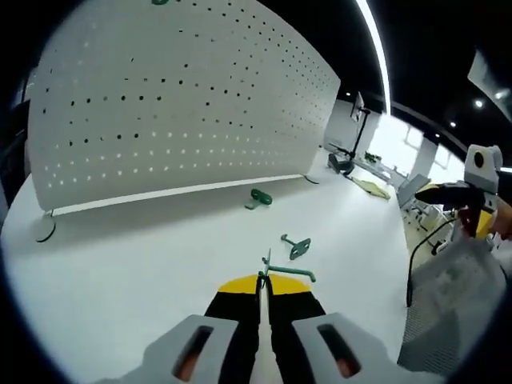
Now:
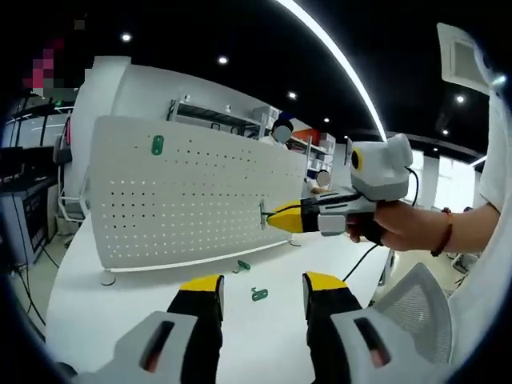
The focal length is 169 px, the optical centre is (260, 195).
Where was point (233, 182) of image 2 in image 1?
[263, 70]
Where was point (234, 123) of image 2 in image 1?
hidden
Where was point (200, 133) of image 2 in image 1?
out of view
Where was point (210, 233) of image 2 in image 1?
[215, 141]
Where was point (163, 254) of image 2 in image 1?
[134, 175]
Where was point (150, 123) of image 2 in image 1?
out of view
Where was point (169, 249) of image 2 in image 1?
[144, 164]
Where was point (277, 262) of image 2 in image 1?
[301, 198]
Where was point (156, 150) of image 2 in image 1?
[160, 2]
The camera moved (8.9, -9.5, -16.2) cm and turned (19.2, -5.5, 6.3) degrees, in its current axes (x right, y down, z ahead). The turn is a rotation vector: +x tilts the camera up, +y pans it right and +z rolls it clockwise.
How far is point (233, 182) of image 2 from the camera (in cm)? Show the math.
Match in image 1: (263, 70)
Lens distortion: too large to triangulate
Estimated depth ~ 46.8 cm
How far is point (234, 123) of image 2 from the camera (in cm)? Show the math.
Match in image 1: hidden, so can't triangulate
Estimated depth ~ 290.8 cm
